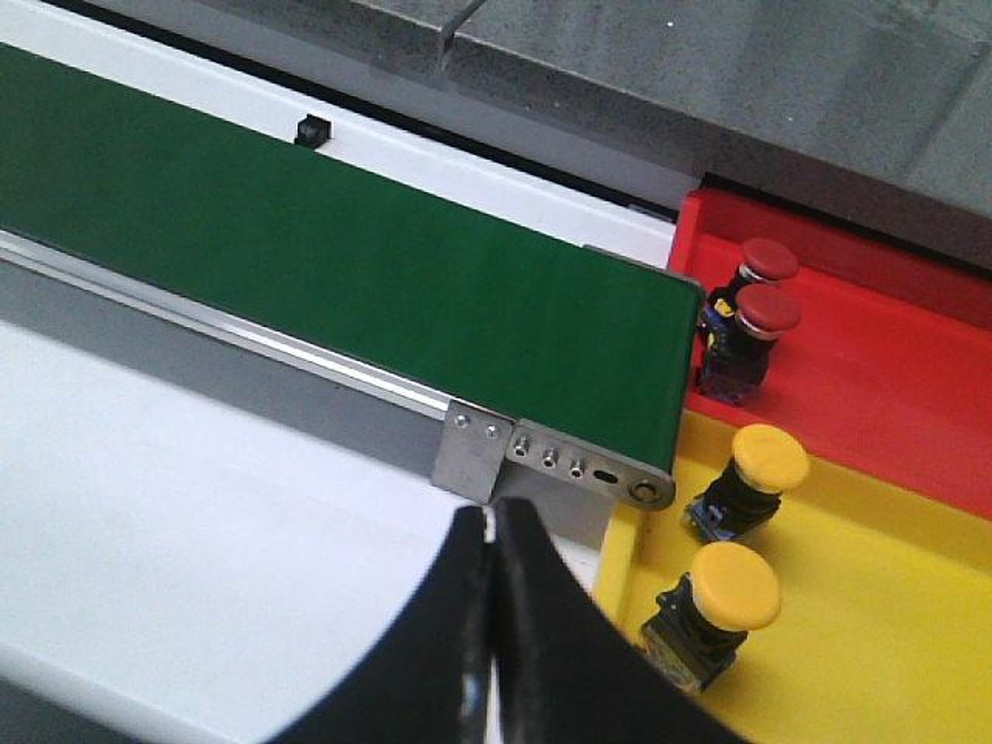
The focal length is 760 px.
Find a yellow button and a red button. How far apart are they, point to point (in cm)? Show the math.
Yellow button: at (735, 585), depth ≈ 31.0 cm
Red button: at (769, 259), depth ≈ 47.9 cm
Offset in the image plane ≈ 17.0 cm
Depth offset = 47.9 − 31.0 = 16.9 cm
Straight-line distance = √(offset in the image plane² + depth offset²) = √(17.0² + 16.9²) = 24.0 cm
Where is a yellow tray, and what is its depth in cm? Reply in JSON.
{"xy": [876, 651], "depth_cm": 38.6}
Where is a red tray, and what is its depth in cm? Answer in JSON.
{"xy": [879, 380], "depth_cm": 53.6}
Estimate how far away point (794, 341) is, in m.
0.547
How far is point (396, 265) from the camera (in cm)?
42.0
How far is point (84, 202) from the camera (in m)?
0.409
